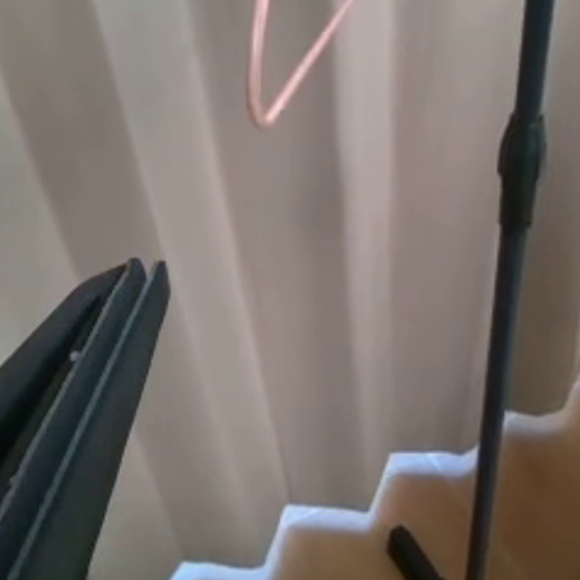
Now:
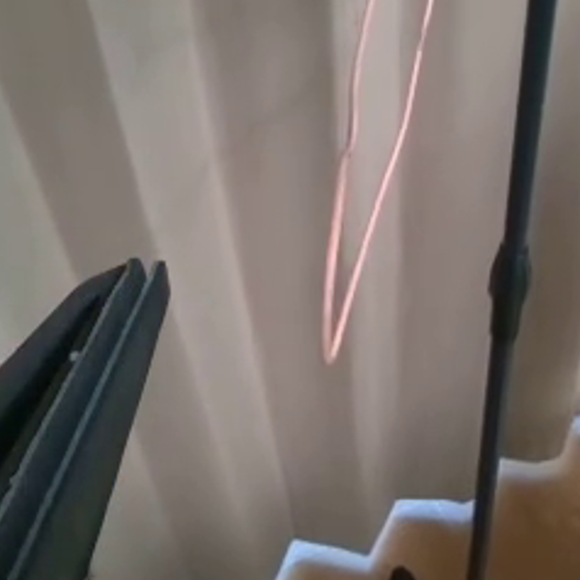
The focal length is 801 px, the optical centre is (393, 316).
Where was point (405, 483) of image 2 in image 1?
[405, 444]
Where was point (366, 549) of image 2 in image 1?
[364, 507]
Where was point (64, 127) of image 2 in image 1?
[21, 1]
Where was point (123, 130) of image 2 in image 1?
[86, 3]
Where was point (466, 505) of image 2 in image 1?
[468, 456]
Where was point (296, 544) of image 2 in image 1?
[289, 509]
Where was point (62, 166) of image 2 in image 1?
[20, 50]
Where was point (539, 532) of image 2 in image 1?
[546, 493]
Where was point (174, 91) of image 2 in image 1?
out of view
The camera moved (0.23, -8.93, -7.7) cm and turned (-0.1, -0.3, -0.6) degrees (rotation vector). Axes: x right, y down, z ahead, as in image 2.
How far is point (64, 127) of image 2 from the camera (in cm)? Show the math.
Match in image 1: (21, 1)
Lens distortion: small
Corrected for the turn = (21, 1) rotated by (0.1, 0.3, 0.6) degrees = (29, -4)
Parallax in y = -4 − 127 = -131 px
Pixels from centre = -4 − 316 = -320 px
Depth = (focal length × move down − pixels from centre × move ahead) ÷ parallax = (801 × (-8.93) − (-320) × (-7.7)) ÷ (-131) = (-7152.93 − 2464) ÷ (-131) = -9616.93 ÷ (-131) = 73.4 cm
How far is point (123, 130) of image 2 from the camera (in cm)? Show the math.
Match in image 1: (86, 3)
Lens distortion: small
Corrected for the turn = (86, 3) rotated by (0.1, 0.3, 0.6) degrees = (94, -1)
Parallax in y = -1 − 130 = -131 px
Pixels from centre = -1 − 316 = -317 px
Depth = (focal length × move down − pixels from centre × move ahead) ÷ parallax = (801 × (-8.93) − (-317) × (-7.7)) ÷ (-131) = (-7152.93 − 2440.9) ÷ (-131) = -9593.83 ÷ (-131) = 73.2 cm
